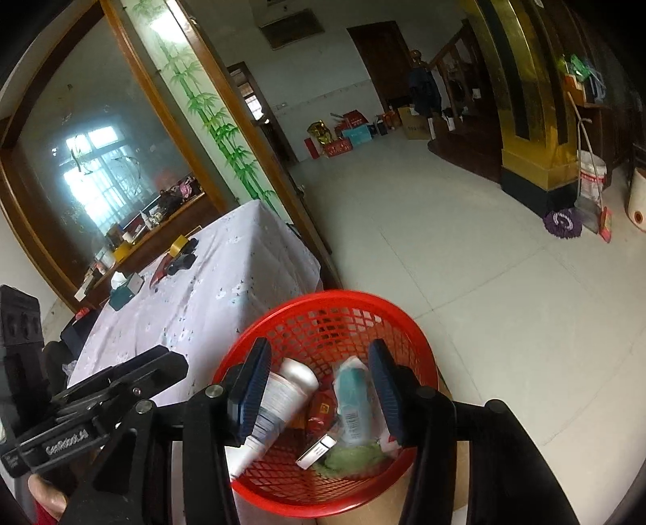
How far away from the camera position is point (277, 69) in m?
2.963

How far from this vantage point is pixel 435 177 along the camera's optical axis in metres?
1.898

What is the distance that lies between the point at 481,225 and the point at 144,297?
5.684ft

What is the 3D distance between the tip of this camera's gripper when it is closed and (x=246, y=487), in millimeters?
138

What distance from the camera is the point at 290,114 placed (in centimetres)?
349.2

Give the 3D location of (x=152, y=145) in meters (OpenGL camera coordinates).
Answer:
(-0.755, 0.608, -0.813)

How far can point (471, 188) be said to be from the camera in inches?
62.57

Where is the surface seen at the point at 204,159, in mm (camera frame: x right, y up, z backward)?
(-477, 498, -869)

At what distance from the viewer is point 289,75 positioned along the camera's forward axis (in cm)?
306.4

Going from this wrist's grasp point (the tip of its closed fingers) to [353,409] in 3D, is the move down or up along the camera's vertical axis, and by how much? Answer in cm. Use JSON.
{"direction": "down", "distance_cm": 8.6}

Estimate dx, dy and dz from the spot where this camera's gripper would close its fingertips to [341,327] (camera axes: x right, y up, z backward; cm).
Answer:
(2.4, -1.6, -13.6)

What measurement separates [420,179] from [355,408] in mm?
2238

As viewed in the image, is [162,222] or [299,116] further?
[299,116]

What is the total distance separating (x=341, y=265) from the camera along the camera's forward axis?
160.1 centimetres

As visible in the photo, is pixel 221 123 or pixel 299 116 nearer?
pixel 221 123

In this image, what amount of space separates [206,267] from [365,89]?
14.355 ft

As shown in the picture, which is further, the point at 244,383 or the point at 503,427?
the point at 244,383

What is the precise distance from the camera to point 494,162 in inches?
57.53

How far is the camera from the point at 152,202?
3.198 ft

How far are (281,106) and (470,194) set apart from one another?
11.218 ft

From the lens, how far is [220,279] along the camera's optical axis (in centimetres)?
44.0

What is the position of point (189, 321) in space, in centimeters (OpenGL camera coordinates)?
(-22.7, -7.4, -39.1)

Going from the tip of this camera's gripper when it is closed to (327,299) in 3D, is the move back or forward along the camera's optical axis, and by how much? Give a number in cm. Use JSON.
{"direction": "forward", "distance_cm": 12.1}

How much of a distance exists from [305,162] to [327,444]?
4.363 metres

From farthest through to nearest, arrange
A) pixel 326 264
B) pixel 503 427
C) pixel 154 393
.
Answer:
pixel 326 264 > pixel 154 393 > pixel 503 427

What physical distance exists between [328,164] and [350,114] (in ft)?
3.568

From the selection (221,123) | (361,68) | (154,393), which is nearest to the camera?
(154,393)
